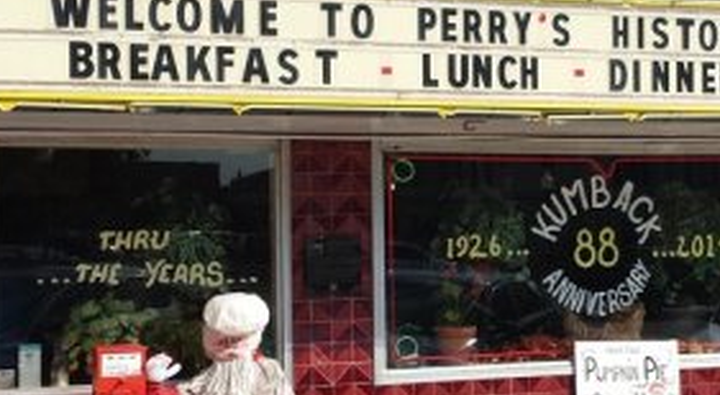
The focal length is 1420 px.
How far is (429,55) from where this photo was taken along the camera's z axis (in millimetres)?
6846

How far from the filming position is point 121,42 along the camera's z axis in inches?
251

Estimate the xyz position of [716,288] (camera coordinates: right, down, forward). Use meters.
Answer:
(2.21, 0.57, 8.70)

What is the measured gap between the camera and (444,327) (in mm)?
8167

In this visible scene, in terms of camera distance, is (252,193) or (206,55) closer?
(206,55)

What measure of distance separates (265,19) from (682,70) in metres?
2.19

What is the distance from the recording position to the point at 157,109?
21.1 ft

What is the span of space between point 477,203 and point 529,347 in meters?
0.90

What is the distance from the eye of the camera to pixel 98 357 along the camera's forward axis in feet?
22.8

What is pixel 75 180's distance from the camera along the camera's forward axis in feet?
25.2

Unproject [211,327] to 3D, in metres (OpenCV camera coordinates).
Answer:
(-0.71, 0.62, 6.90)

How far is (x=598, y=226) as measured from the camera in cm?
848

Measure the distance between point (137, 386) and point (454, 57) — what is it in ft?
7.23

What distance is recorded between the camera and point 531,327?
27.5 ft

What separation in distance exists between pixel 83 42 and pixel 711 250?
14.0ft

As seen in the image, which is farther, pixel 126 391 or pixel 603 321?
pixel 603 321

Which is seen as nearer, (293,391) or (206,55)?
(206,55)

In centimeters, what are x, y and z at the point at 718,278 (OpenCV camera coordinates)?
(222, 50, 870)

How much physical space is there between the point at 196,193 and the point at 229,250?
358 mm

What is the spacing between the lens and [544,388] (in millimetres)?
8255

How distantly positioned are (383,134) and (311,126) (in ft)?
1.76
